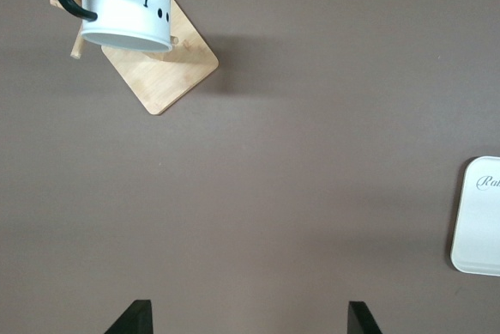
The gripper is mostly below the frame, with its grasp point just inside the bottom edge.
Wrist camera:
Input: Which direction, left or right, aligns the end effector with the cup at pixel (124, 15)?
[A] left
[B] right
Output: A
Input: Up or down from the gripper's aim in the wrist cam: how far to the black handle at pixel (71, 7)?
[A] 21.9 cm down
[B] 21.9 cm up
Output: B
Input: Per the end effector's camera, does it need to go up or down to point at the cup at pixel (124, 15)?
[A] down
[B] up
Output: B
